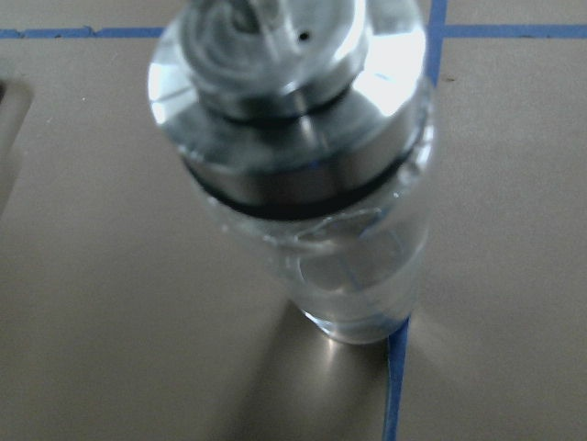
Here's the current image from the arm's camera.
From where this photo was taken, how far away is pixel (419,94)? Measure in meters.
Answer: 0.076 m.
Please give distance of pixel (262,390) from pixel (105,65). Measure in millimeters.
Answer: 265 mm.
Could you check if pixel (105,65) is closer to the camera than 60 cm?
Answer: Yes.
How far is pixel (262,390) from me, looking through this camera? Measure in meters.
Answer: 0.216 m.
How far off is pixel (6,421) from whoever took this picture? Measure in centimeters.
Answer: 23.8 cm.
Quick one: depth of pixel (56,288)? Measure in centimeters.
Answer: 26.3 cm.
